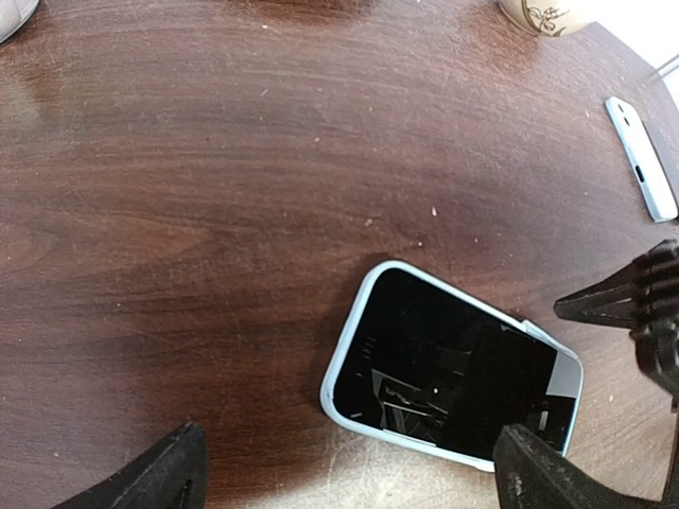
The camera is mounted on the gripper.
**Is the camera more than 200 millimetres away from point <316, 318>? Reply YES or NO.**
NO

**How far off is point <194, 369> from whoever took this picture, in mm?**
130 millimetres

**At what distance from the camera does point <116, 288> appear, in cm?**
13 centimetres

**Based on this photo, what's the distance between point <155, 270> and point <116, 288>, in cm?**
2 centimetres

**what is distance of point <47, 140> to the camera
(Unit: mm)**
127 millimetres

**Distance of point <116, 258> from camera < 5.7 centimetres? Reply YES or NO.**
NO

